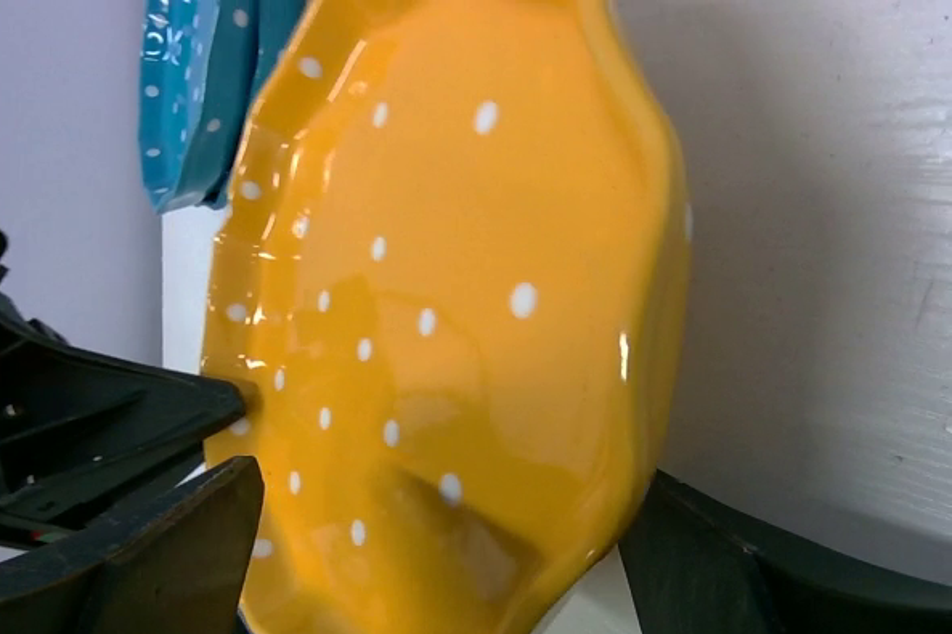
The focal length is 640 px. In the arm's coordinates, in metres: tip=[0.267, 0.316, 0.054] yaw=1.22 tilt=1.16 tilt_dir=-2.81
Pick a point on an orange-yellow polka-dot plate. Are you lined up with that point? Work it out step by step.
Orange-yellow polka-dot plate: at (450, 276)
Spot straight below the gripper: (496, 461)
Error right in the image ≈ -0.026 m
Error up in the image ≈ 0.049 m
Image right, in the arm's axes = (cos(yaw), sin(yaw)) = (cos(1.22), sin(1.22)) = (0.344, 0.939)
Image up, in the arm's axes = (-sin(yaw), cos(yaw)) = (-0.939, 0.344)
Move = error right × image right + error up × image up = -0.026 × (0.344, 0.939) + 0.049 × (-0.939, 0.344) = (-0.055, -0.008) m
Target = tip + move = (0.267, 0.316) + (-0.055, -0.008) = (0.212, 0.308) m
Length of the move = √((-0.055)² + (-0.008)²) = 0.056 m
Lined up (within 0.02 m)? 0.056 ≥ 0.02, so no
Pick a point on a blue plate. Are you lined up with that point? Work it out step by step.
Blue plate: at (198, 108)
Spot straight below the gripper: (496, 461)
Error right in the image ≈ -0.190 m
Error up in the image ≈ 0.141 m
Image right, in the arm's axes = (cos(yaw), sin(yaw)) = (cos(1.22), sin(1.22)) = (0.344, 0.939)
Image up, in the arm's axes = (-sin(yaw), cos(yaw)) = (-0.939, 0.344)
Move = error right × image right + error up × image up = -0.190 × (0.344, 0.939) + 0.141 × (-0.939, 0.344) = (-0.198, -0.130) m
Target = tip + move = (0.267, 0.316) + (-0.198, -0.130) = (0.069, 0.186) m
Length of the move = √((-0.198)² + (-0.130)²) = 0.237 m
Lined up (within 0.02 m)? 0.237 ≥ 0.02, so no
